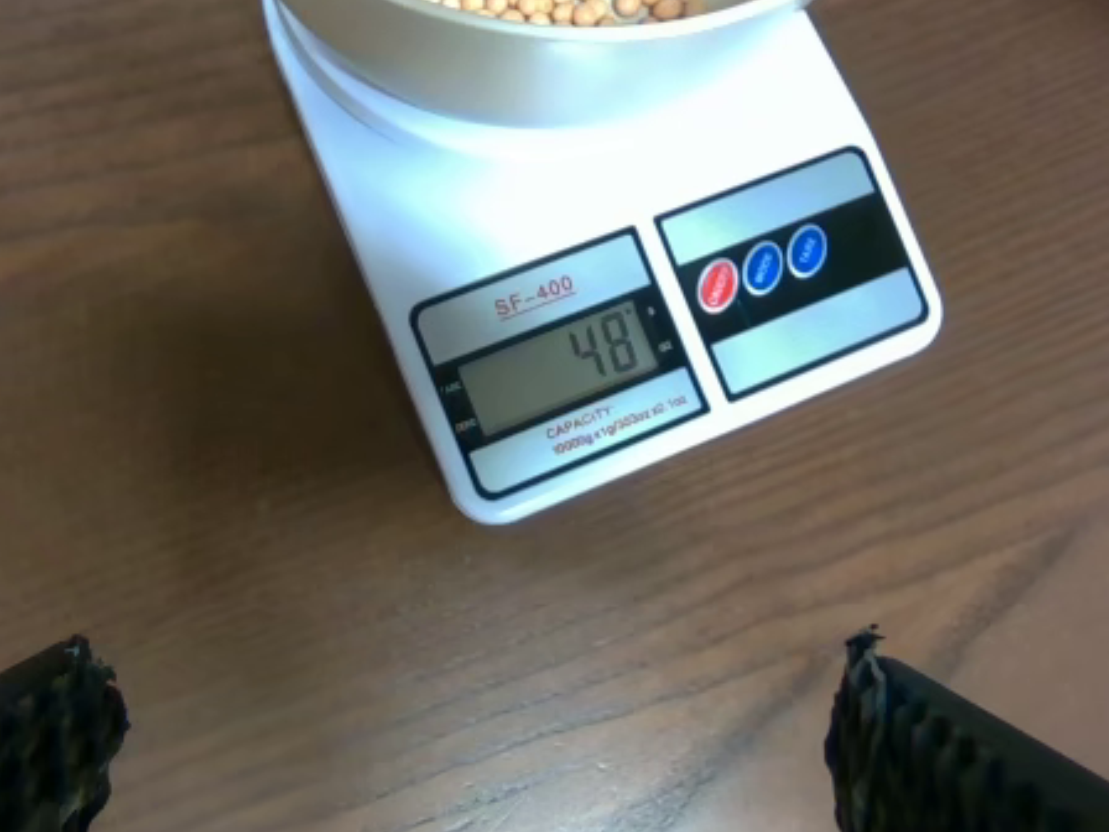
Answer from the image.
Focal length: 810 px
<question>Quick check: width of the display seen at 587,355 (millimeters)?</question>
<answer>21 millimeters</answer>
